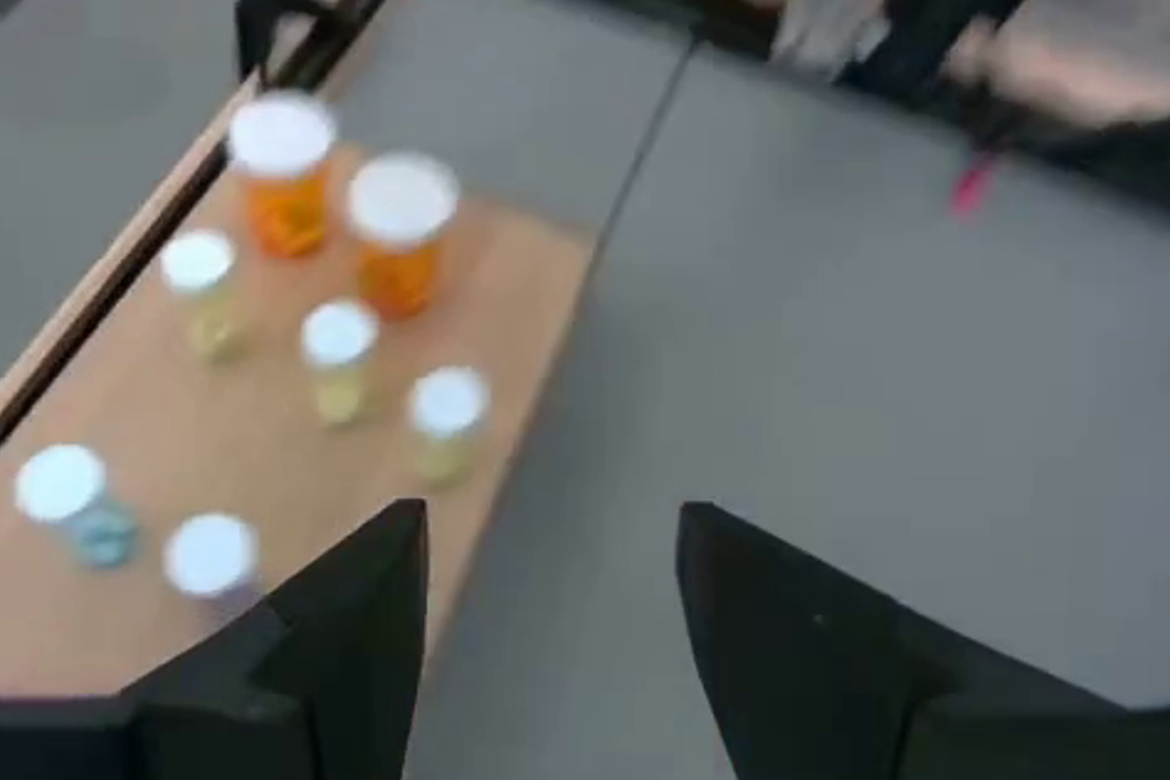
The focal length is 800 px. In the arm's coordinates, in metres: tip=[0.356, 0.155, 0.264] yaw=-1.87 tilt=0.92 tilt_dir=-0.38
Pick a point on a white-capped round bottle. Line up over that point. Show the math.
White-capped round bottle: at (62, 482)
Going straight down, the gripper lands at: (447, 778)
Error right in the picture ≈ -0.139 m
Error up in the picture ≈ 0.077 m
Picture right, in the arm's axes = (cos(yaw), sin(yaw)) = (cos(-1.87), sin(-1.87)) = (-0.295, -0.956)
Picture up, in the arm's axes = (-sin(yaw), cos(yaw)) = (0.956, -0.295)
Move = error right × picture right + error up × picture up = -0.139 × (-0.295, -0.956) + 0.077 × (0.956, -0.295) = (0.115, 0.110) m
Goal = tip + move = (0.356, 0.155) + (0.115, 0.110) = (0.471, 0.265) m
Distance to move = √(0.115² + 0.110²) = 0.159 m
Lined up to begin with (within 0.02 m)? 0.159 ≥ 0.02, so no
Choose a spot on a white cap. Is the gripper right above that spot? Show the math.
White cap: at (282, 127)
Going straight down, the gripper lands at: (447, 778)
Error right in the picture ≈ -0.084 m
Error up in the picture ≈ 0.237 m
Picture right, in the arm's axes = (cos(yaw), sin(yaw)) = (cos(-1.87), sin(-1.87)) = (-0.295, -0.956)
Picture up, in the arm's axes = (-sin(yaw), cos(yaw)) = (0.956, -0.295)
Move = error right × picture right + error up × picture up = -0.084 × (-0.295, -0.956) + 0.237 × (0.956, -0.295) = (0.251, 0.010) m
Goal = tip + move = (0.356, 0.155) + (0.251, 0.010) = (0.607, 0.165) m
Distance to move = √(0.251² + 0.010²) = 0.251 m
Lined up (within 0.02 m)? 0.251 ≥ 0.02, so no
